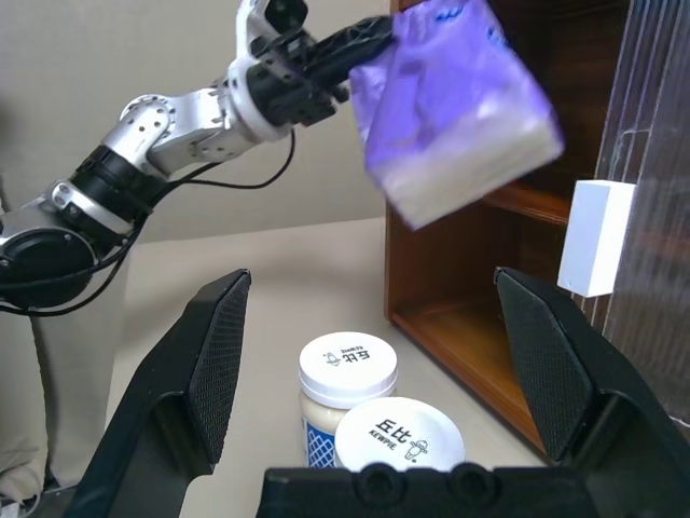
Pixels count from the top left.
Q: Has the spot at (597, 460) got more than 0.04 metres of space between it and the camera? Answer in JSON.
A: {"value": true}
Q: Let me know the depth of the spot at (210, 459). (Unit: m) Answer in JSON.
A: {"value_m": 0.075}
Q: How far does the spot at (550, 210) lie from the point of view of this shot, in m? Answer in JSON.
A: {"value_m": 0.260}
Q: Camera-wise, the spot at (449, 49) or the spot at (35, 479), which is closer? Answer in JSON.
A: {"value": "spot at (449, 49)"}
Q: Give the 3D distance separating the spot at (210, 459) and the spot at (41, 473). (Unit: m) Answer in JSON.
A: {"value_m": 1.279}
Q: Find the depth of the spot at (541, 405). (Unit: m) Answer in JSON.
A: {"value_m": 0.084}
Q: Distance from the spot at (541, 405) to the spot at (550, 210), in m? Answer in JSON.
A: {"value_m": 0.206}
